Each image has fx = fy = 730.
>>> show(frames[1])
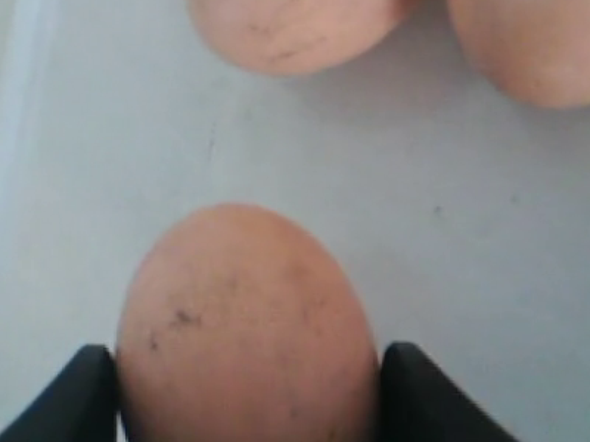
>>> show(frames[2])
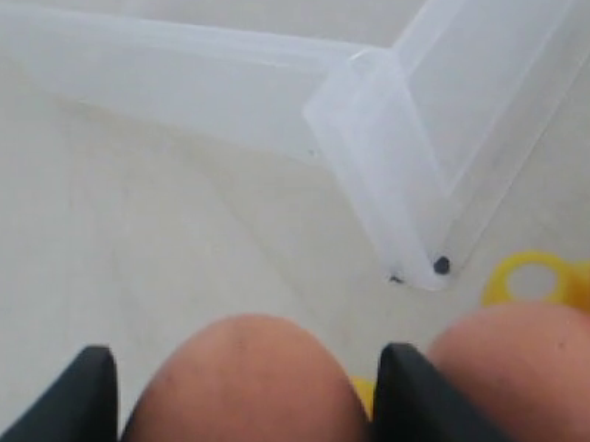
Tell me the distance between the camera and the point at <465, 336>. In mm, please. 127 millimetres
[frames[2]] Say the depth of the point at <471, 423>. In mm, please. 91 millimetres
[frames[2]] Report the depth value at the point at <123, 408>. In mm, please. 229 millimetres
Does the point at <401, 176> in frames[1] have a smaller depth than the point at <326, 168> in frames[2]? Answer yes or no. Yes
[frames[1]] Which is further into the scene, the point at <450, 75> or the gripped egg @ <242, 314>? The point at <450, 75>
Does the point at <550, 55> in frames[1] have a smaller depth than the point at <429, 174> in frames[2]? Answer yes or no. Yes
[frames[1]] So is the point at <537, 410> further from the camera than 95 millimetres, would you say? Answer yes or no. Yes
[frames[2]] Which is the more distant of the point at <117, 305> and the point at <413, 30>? The point at <117, 305>
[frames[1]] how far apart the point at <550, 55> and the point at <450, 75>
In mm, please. 47 millimetres
